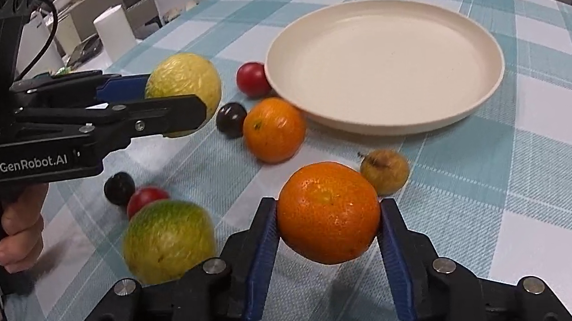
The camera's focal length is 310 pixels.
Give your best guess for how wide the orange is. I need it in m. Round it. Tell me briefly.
It measures about 0.04 m.
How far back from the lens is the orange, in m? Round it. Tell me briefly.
Around 0.10 m.
